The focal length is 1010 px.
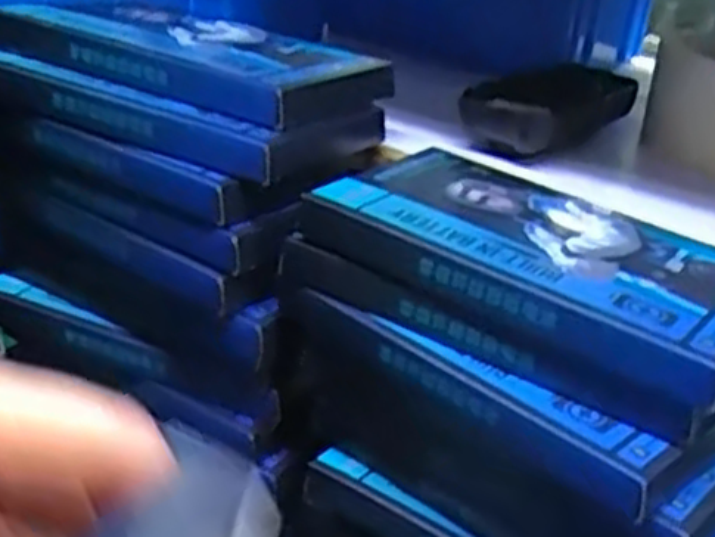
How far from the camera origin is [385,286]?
37.9cm

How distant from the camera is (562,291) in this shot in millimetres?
339

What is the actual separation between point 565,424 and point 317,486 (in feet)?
0.425

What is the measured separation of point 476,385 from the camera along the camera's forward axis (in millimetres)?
345

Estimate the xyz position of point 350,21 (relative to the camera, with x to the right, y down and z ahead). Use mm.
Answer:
(-4, -148, 608)

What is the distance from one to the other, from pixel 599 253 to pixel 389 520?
0.133 m

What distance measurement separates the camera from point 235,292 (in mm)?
413

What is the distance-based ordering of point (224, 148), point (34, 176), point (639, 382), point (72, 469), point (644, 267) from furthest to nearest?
point (34, 176) > point (224, 148) > point (644, 267) > point (639, 382) > point (72, 469)

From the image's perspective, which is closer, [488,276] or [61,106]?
[488,276]

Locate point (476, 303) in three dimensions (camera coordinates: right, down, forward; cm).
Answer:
(4.2, 1.2, 35.2)

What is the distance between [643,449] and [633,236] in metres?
0.098

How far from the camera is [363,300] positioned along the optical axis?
38.8cm

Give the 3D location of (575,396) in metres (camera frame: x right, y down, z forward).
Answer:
(0.074, 0.043, 0.341)

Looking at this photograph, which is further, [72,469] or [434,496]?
[434,496]

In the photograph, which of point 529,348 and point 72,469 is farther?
point 529,348

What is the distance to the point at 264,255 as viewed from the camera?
0.406 meters

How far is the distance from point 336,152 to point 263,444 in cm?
13.1

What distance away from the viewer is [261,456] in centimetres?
43.7

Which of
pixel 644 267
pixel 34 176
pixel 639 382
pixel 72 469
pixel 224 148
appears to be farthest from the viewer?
pixel 34 176

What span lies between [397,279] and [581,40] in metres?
0.293

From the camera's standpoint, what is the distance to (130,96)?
1.395 ft

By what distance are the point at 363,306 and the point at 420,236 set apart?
42mm

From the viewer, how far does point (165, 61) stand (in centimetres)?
43.2
